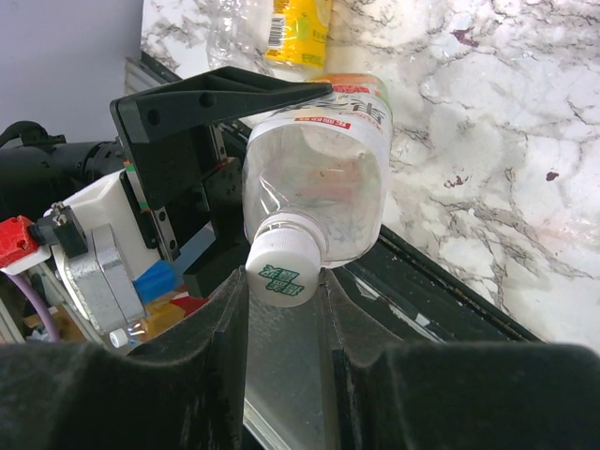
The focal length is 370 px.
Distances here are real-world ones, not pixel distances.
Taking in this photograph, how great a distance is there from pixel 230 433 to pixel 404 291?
0.389m

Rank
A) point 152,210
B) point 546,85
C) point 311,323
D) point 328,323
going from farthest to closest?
point 311,323 > point 546,85 > point 152,210 > point 328,323

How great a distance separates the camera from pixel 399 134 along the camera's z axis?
1.310 feet

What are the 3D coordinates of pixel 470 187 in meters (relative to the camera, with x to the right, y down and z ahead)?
(0.169, -0.040, 0.369)

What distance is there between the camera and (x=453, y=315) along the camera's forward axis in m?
0.423

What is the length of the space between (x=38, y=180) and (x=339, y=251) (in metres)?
0.191

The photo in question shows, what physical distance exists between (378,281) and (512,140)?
22.6 centimetres

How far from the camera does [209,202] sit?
0.252 meters

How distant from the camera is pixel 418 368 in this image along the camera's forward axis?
3.3 cm

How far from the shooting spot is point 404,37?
36.6cm

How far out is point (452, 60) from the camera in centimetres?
34.5

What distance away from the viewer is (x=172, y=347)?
7.3cm

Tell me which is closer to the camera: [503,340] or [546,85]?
[546,85]

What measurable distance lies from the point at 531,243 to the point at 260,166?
0.298 meters

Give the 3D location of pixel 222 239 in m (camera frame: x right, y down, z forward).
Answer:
(-0.055, 0.008, 0.253)

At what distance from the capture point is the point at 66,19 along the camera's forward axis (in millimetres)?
576

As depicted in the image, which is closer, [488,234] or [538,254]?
[538,254]

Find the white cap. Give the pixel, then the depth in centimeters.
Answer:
[285,267], 13.8 centimeters
